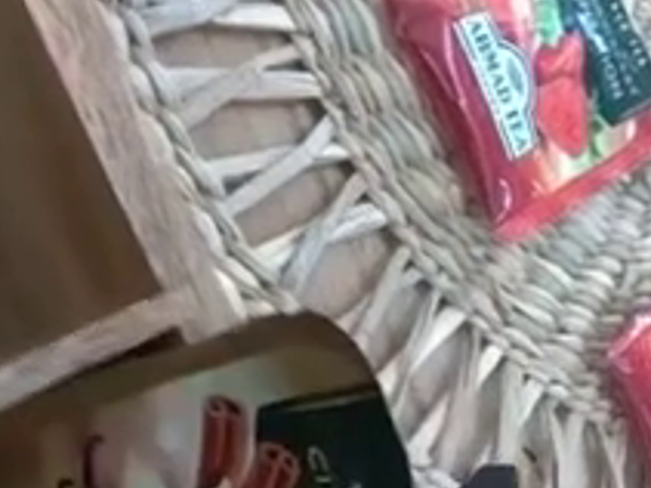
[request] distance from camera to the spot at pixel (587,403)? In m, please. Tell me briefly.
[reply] 0.233 m from the camera.
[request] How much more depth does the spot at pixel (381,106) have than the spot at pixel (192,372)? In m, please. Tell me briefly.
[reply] Something like 0.087 m.
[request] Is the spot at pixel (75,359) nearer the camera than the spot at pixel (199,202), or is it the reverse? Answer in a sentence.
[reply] The spot at pixel (75,359) is the nearer one.
